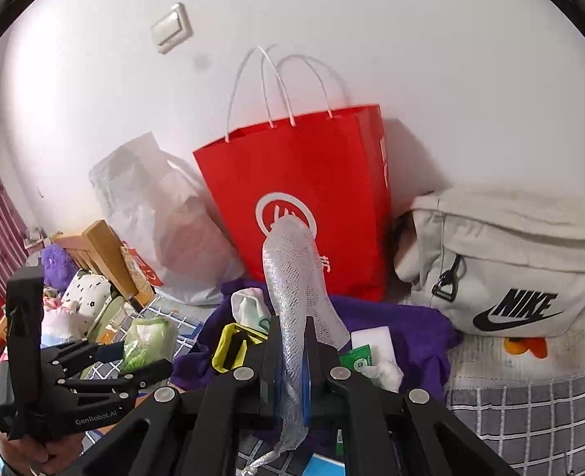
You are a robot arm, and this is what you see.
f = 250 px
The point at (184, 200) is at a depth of 41 centimeters.
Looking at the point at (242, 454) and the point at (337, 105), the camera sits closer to the point at (242, 454).
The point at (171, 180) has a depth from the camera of 36 centimeters.
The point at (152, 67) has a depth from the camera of 37 centimeters.
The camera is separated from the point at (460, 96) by 24 centimeters.
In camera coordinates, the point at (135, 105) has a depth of 45 centimeters.
